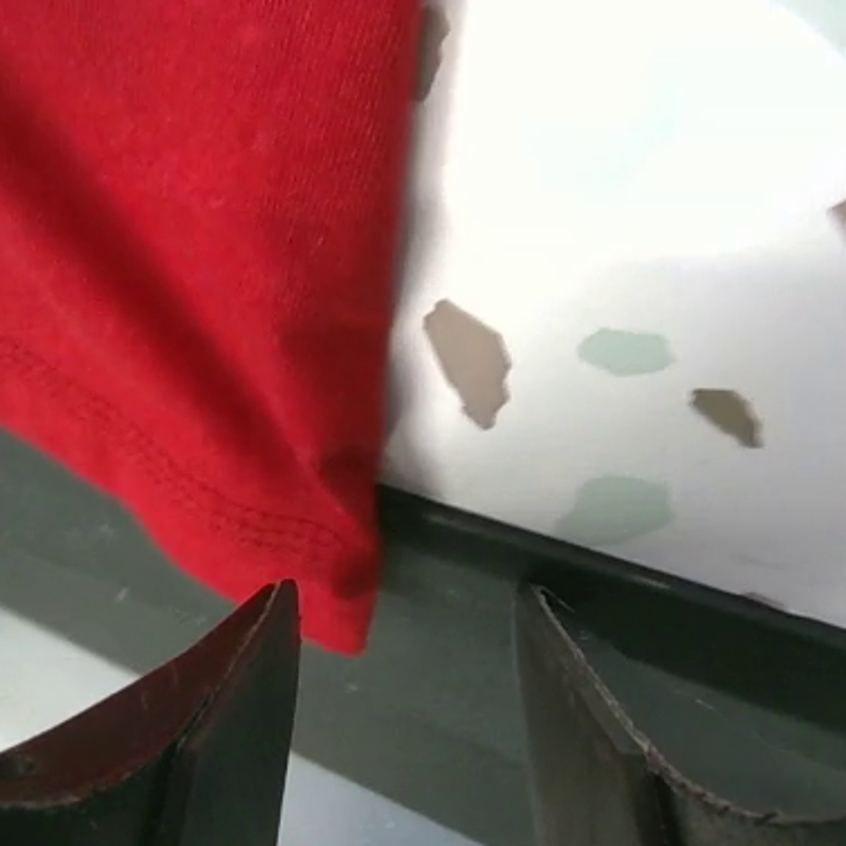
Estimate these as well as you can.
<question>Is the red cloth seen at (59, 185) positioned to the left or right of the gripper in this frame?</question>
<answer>Left.</answer>
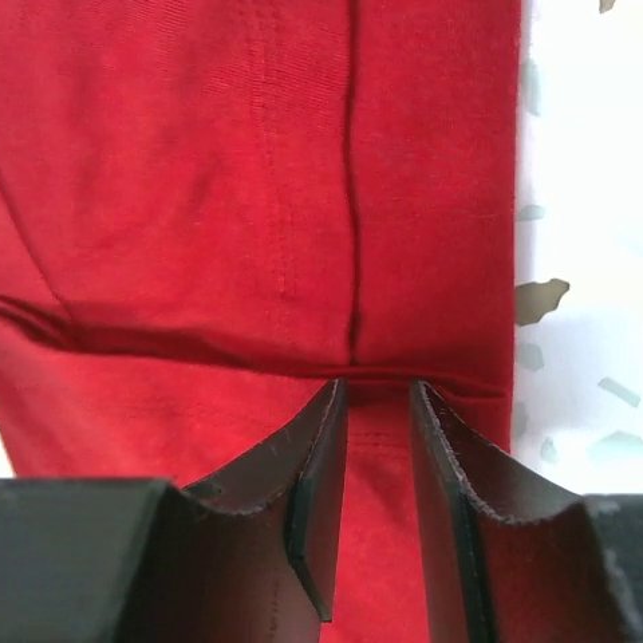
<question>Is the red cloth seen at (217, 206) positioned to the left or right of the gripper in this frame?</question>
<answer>Left.</answer>
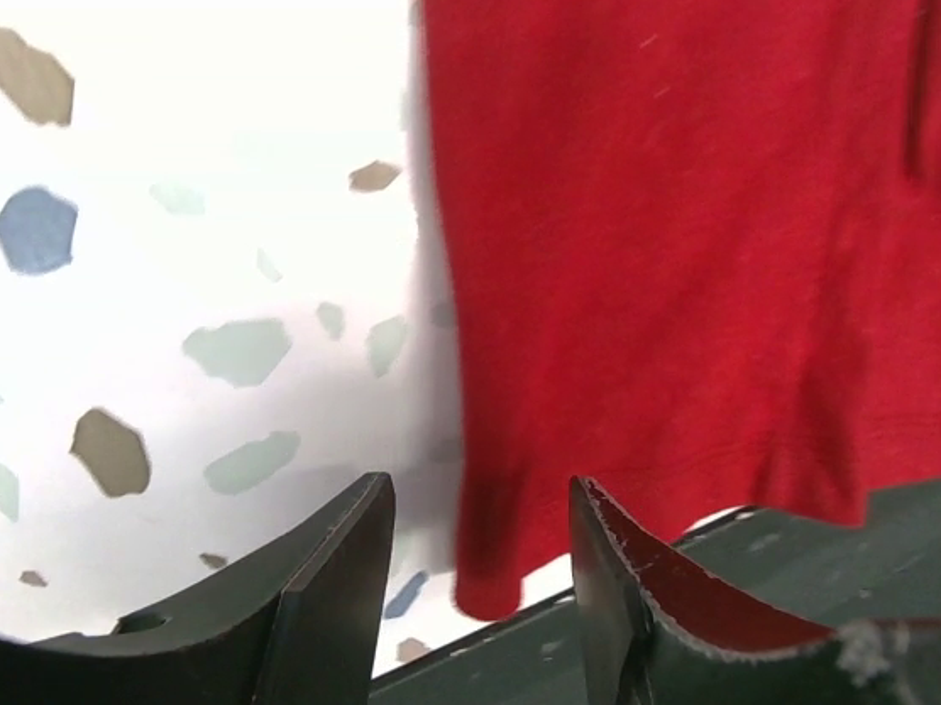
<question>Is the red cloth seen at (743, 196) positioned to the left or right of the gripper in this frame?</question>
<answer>Right.</answer>
